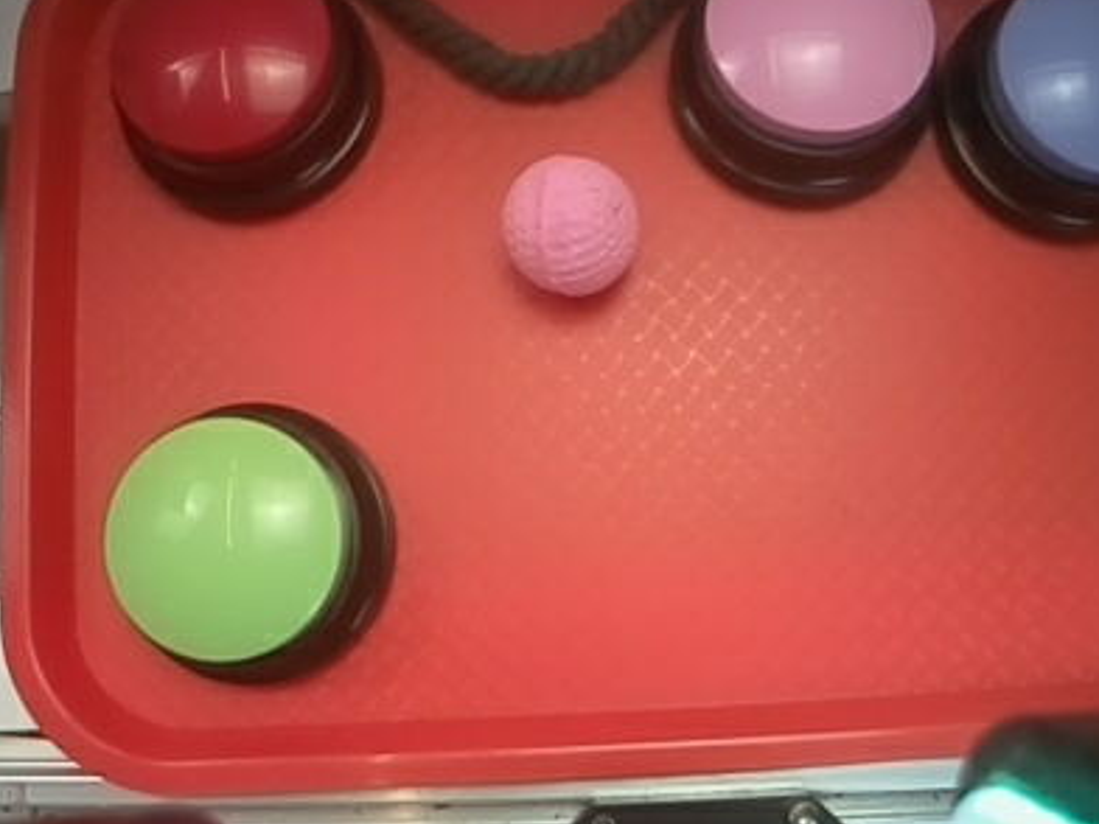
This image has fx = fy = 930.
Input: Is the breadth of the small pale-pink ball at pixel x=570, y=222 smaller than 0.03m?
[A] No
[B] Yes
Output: A
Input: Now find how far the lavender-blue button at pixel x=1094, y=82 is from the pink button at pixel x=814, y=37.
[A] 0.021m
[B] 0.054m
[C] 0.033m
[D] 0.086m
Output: D
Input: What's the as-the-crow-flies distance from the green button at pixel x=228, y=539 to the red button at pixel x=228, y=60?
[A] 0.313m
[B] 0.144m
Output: B
